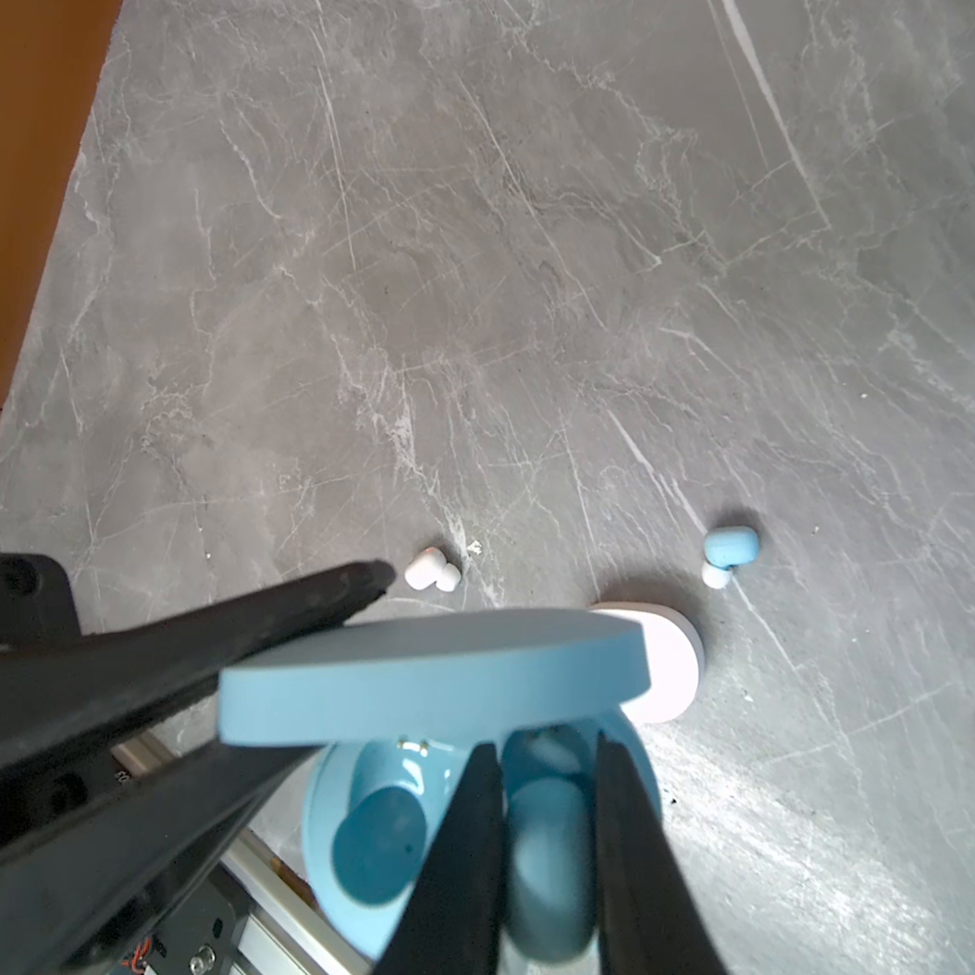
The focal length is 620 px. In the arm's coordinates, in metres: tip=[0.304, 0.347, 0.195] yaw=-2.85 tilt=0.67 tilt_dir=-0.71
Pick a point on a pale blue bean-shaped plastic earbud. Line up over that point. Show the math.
Pale blue bean-shaped plastic earbud: pixel (547, 853)
Where the gripper would land: (723, 593)
Offset right in the image ≈ 0.008 m (measured parallel to the ground, though from here the point appears left of the landing spot)
Offset up in the image ≈ 0.001 m
Image right, in the arm's axes = (cos(yaw), sin(yaw)) = (cos(-2.85), sin(-2.85)) = (-0.958, -0.287)
Image up, in the arm's axes = (-sin(yaw), cos(yaw)) = (0.287, -0.958)
Move = offset right × image right + offset up × image up = 0.008 × (-0.958, -0.287) + 0.001 × (0.287, -0.958) = (-0.007, -0.003) m
New position = tip + move = (0.304, 0.347) + (-0.007, -0.003) = (0.297, 0.344) m
Distance to move = √((-0.007)² + (-0.003)²) = 0.008 m
Lined up to begin with (within 0.02 m)? 0.008 < 0.02, so yes
